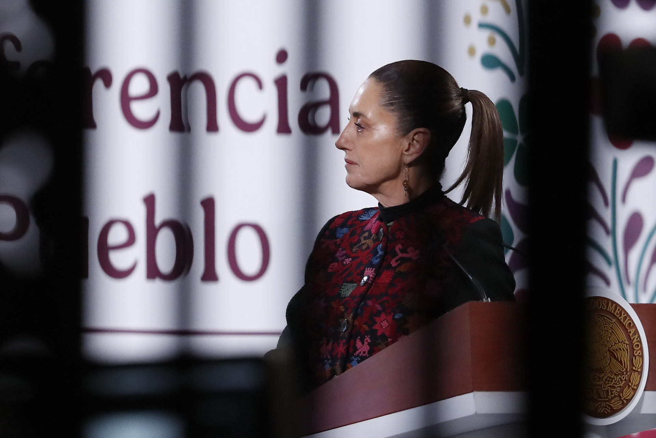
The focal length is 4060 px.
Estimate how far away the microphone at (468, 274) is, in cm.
671.1
